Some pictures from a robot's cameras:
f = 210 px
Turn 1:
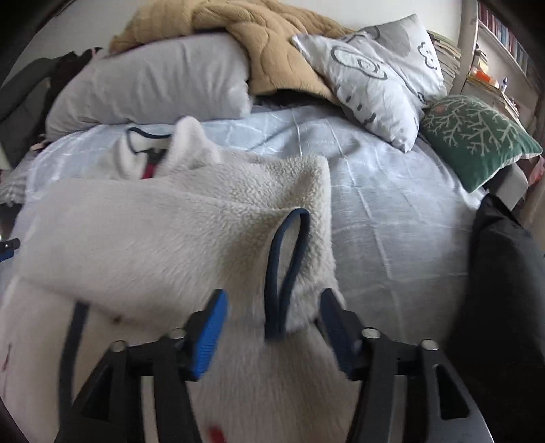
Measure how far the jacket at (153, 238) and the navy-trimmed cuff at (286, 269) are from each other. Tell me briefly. approx 5.0 inches
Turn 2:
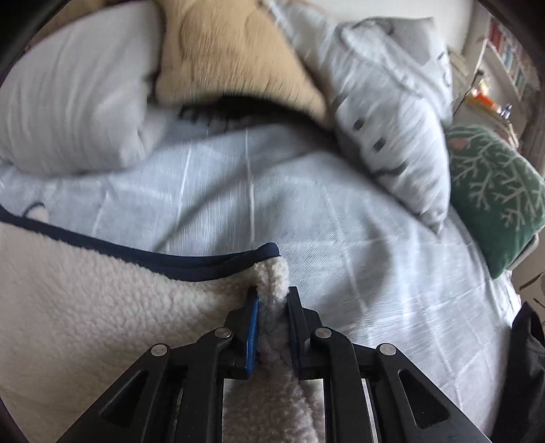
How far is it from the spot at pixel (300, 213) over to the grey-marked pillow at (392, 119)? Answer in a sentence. It comes to 5.6 inches.
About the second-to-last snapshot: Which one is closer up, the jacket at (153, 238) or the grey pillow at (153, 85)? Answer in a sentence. That would be the jacket.
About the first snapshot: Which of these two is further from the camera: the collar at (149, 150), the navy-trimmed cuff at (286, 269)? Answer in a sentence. The collar is the more distant one.
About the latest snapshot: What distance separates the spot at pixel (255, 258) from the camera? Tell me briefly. Roughly 4.7 inches from the viewpoint.
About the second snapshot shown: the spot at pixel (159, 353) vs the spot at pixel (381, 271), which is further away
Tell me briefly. Looks like the spot at pixel (381, 271).
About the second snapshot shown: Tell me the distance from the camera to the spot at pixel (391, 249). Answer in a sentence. The depth is 5.9 inches.
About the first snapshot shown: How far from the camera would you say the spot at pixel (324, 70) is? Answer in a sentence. It's roughly 12.4 inches from the lens.
